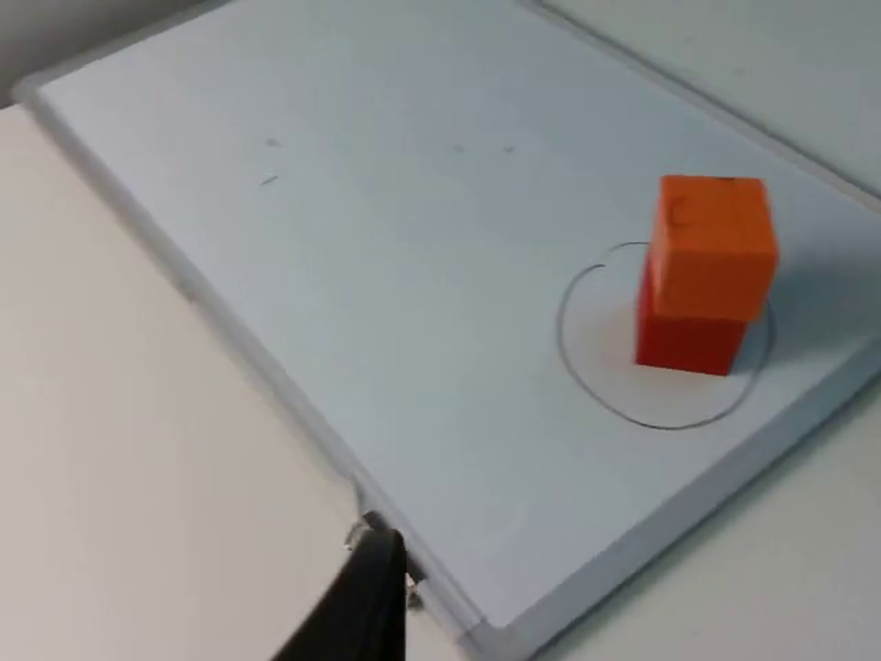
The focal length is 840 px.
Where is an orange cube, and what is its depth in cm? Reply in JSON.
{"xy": [713, 241], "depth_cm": 39.9}
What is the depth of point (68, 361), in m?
0.518
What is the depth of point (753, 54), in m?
0.670
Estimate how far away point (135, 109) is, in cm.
66.0
